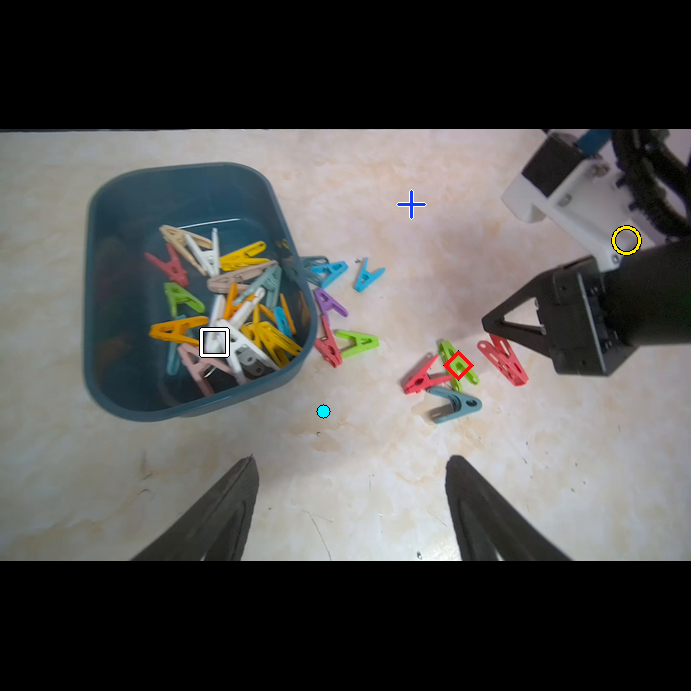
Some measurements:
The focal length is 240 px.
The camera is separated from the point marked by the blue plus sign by 15.3 in.
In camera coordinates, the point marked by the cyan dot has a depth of 9.3 in.
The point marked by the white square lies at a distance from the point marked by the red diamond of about 9.9 in.
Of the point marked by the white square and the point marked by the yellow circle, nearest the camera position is the point marked by the yellow circle.
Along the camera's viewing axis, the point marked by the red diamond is 10.8 in out.
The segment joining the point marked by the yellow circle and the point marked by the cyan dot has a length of 9.8 in.
